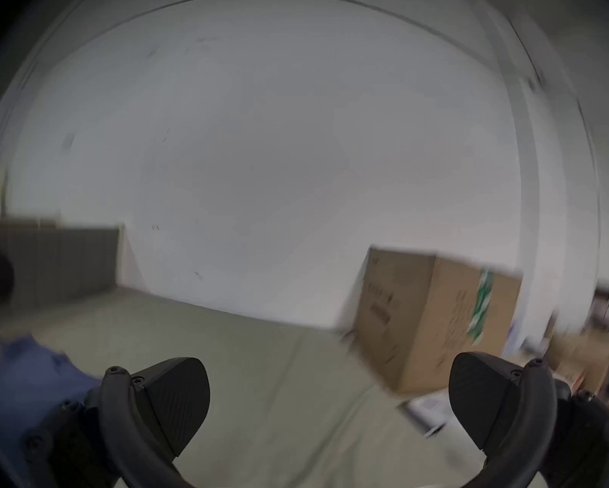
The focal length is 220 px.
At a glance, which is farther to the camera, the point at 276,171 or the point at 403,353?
the point at 276,171

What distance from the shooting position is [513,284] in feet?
1.925

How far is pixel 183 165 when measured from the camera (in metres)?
1.104

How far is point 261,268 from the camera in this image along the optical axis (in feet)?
3.745

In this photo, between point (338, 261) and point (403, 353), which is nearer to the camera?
point (403, 353)

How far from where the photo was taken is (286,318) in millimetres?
1148

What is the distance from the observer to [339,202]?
1.158 metres

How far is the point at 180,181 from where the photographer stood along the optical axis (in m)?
1.105

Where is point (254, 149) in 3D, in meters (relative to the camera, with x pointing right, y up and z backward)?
(-0.288, 0.523, -1.126)

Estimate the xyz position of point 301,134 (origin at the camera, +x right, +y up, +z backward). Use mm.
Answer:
(-27, 616, -1135)

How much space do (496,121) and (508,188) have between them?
2.012 ft

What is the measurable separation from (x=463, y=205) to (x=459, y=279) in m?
0.908

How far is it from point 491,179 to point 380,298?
1.320m

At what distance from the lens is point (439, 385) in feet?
1.874

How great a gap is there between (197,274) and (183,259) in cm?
12.4

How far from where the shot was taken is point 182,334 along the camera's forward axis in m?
0.740

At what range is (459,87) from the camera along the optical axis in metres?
1.137

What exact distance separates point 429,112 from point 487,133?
1.939 feet

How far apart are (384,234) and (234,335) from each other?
939 mm

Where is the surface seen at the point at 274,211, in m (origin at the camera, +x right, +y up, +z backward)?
(-0.160, 0.170, -1.142)

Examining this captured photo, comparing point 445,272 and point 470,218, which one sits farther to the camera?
point 470,218
